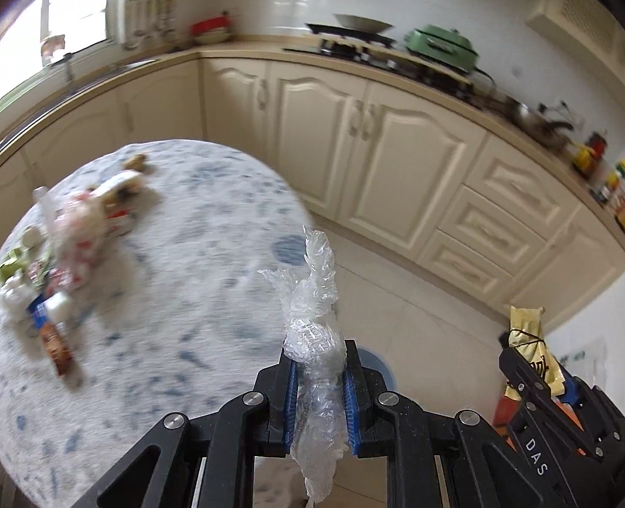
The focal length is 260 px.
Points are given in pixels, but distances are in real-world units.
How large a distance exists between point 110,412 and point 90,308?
0.380 ft

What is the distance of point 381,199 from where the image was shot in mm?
1042

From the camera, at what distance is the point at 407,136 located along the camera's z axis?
808 millimetres

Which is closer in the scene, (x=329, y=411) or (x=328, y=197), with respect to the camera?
(x=329, y=411)

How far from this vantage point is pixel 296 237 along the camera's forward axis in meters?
0.298

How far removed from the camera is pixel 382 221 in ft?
3.647

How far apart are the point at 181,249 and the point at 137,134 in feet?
3.204

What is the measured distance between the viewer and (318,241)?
0.131 m

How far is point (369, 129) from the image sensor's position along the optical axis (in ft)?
2.831

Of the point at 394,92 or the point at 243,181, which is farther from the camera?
the point at 394,92

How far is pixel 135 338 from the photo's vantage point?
20.0 cm

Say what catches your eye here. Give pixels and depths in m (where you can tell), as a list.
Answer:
- crumpled clear plastic wrap [314,306]
- round table [166,280]: 0.244 m

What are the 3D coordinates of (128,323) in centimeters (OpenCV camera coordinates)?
(-18.1, 6.3, 20.8)

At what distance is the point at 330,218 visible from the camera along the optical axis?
4.124ft

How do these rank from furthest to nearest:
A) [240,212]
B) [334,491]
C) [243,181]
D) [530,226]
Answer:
[530,226] → [334,491] → [243,181] → [240,212]

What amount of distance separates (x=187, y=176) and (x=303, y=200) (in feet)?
3.047

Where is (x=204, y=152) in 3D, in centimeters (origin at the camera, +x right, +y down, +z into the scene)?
(-18.0, -17.2, 39.9)

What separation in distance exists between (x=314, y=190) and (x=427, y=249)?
1.839 ft
